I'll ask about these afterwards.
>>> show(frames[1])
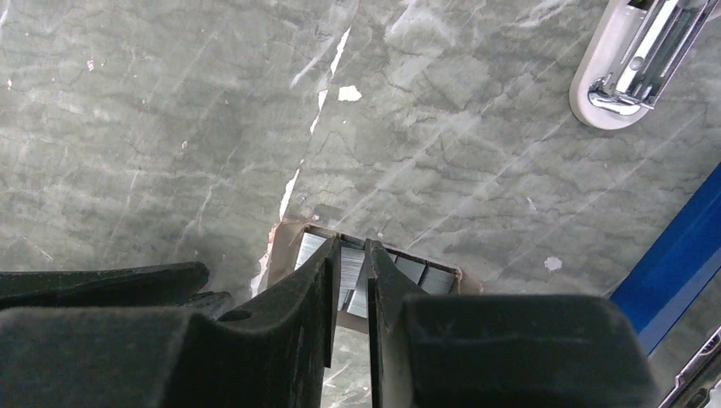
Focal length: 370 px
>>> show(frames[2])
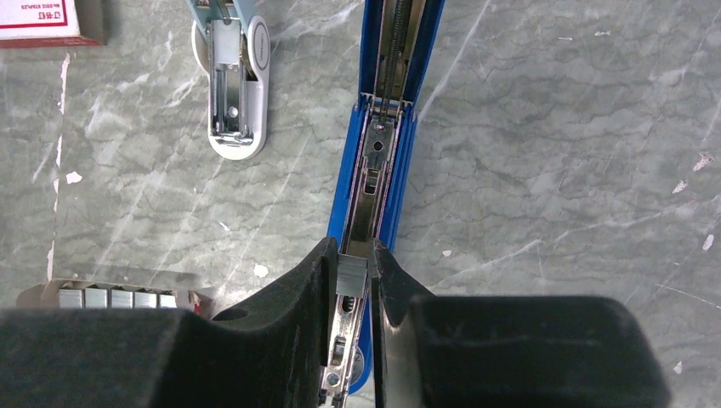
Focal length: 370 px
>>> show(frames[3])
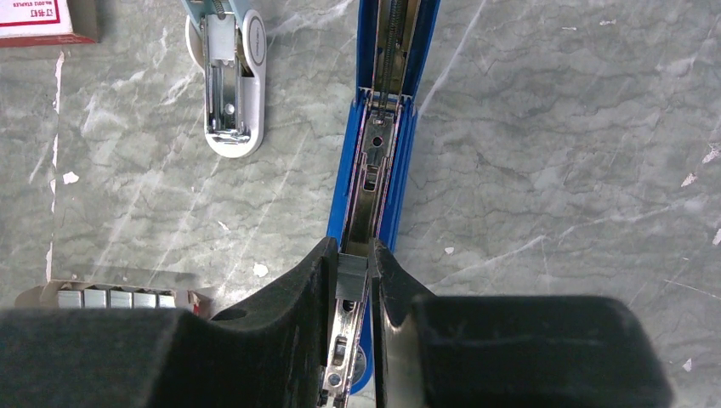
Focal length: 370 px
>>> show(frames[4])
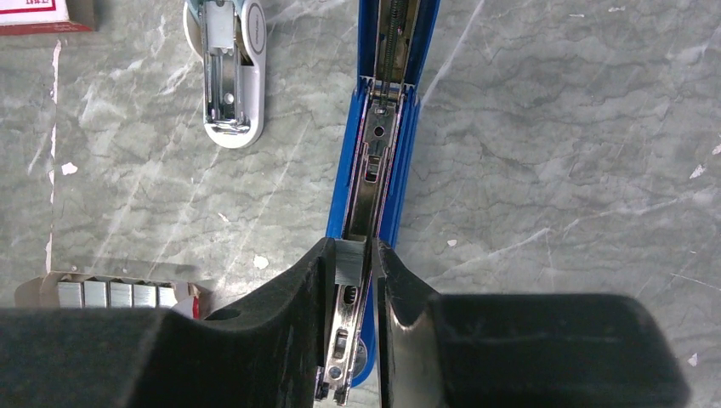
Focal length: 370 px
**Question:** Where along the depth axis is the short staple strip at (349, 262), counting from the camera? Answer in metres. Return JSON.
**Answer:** {"value_m": 0.155}

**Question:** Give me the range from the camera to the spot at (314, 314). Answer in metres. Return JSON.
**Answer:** {"value_m": 0.105}

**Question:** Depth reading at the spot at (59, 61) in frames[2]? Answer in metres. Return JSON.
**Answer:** {"value_m": 0.189}

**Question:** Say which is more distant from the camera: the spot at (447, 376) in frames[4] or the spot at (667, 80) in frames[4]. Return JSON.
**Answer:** {"value": "spot at (667, 80) in frames[4]"}

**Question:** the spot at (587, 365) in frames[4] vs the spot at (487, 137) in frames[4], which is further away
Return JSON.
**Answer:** {"value": "spot at (487, 137) in frames[4]"}

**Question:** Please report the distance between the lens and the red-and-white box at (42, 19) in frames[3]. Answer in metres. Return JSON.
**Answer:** {"value_m": 0.168}

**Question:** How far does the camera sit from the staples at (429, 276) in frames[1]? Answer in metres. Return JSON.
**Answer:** {"value_m": 0.160}

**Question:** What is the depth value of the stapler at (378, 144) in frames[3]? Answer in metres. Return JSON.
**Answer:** {"value_m": 0.155}

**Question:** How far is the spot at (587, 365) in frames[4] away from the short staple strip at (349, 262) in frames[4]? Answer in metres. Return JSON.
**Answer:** {"value_m": 0.127}

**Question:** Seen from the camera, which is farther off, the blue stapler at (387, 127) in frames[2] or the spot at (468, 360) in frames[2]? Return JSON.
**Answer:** {"value": "blue stapler at (387, 127) in frames[2]"}

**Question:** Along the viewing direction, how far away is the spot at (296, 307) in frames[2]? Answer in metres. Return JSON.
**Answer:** {"value_m": 0.080}

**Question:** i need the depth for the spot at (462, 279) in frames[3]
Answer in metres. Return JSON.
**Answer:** {"value_m": 0.187}

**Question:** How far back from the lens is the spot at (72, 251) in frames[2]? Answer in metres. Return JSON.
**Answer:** {"value_m": 0.200}

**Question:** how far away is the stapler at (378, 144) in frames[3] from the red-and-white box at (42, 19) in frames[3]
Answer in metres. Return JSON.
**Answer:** {"value_m": 0.166}

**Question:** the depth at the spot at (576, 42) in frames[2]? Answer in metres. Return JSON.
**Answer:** {"value_m": 0.176}

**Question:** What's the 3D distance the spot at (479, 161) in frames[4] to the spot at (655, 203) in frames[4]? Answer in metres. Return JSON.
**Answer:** {"value_m": 0.086}

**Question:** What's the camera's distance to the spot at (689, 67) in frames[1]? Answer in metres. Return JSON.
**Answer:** {"value_m": 0.131}

